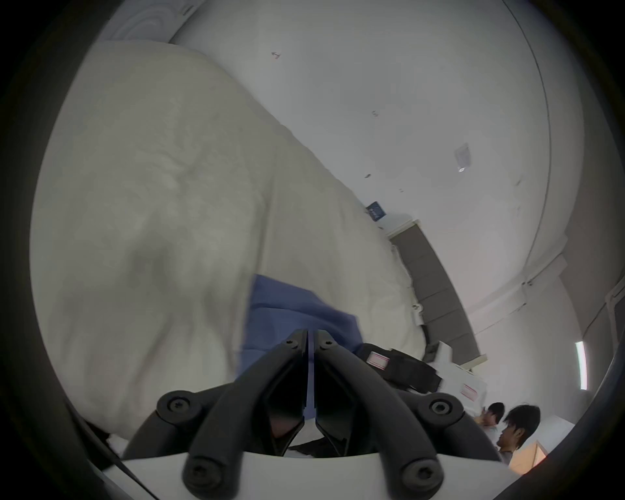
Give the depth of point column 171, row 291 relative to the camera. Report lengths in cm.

It's 14 cm away.

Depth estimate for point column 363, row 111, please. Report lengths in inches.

It's about 34 in away.

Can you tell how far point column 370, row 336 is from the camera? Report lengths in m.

Roughly 0.42 m from the viewpoint.

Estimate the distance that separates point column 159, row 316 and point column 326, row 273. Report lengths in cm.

That's roughly 31 cm.

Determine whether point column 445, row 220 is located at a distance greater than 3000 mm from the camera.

No.

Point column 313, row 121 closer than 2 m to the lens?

Yes.

